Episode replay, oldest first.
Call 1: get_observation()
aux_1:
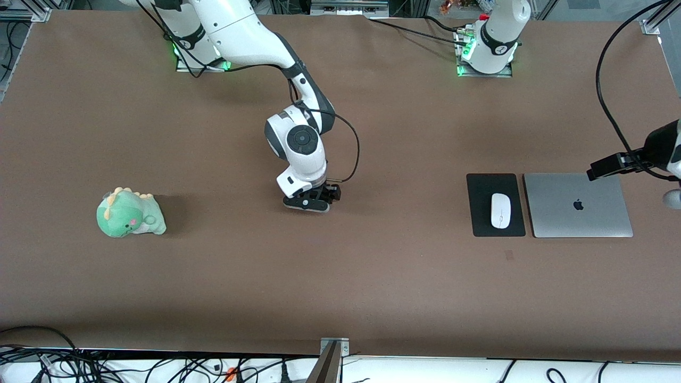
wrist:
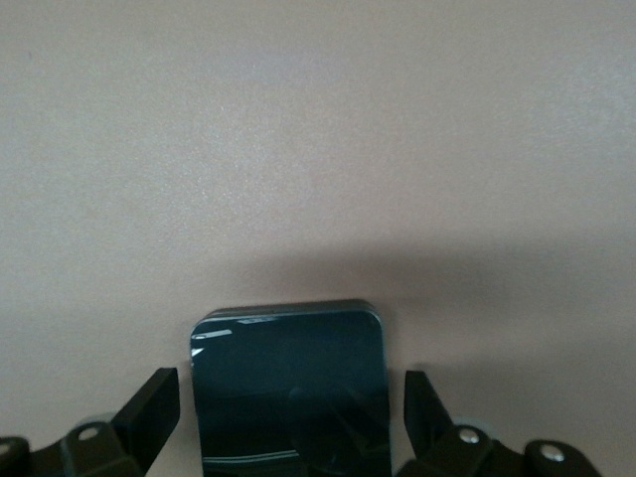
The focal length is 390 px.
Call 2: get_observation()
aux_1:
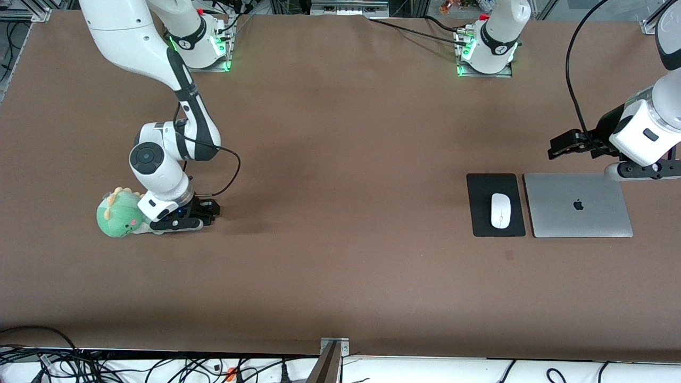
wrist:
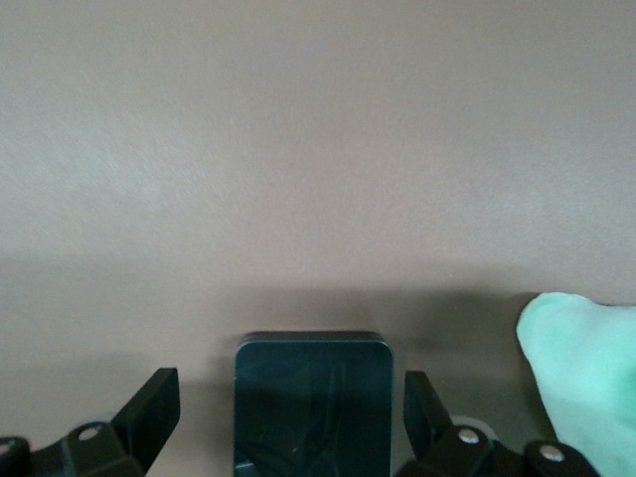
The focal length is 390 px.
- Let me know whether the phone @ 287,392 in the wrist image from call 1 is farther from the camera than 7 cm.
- yes
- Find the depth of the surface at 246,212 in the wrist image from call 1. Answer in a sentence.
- Judging by eye, the surface at 246,212 in the wrist image from call 1 is 15.6 cm from the camera.
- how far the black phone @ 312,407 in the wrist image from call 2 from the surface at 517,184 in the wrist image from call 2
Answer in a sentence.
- Between the black phone @ 312,407 in the wrist image from call 2 and the surface at 517,184 in the wrist image from call 2, the distance is 15.1 cm.
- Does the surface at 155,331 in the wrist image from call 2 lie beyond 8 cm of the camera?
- yes
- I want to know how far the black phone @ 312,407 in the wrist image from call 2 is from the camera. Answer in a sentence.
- In camera coordinates, the black phone @ 312,407 in the wrist image from call 2 has a depth of 17.5 cm.
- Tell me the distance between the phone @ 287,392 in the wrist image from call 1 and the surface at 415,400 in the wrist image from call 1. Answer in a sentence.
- The vector from the phone @ 287,392 in the wrist image from call 1 to the surface at 415,400 in the wrist image from call 1 has a length of 4.6 cm.
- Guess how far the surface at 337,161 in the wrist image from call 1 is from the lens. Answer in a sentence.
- Seen from the camera, the surface at 337,161 in the wrist image from call 1 lies at a depth of 15.4 cm.
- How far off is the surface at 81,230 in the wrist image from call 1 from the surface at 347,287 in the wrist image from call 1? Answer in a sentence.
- The segment joining the surface at 347,287 in the wrist image from call 1 and the surface at 81,230 in the wrist image from call 1 has a length of 11.2 cm.
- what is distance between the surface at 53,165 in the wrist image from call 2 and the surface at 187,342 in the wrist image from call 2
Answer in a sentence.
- The vector from the surface at 53,165 in the wrist image from call 2 to the surface at 187,342 in the wrist image from call 2 has a length of 10.5 cm.
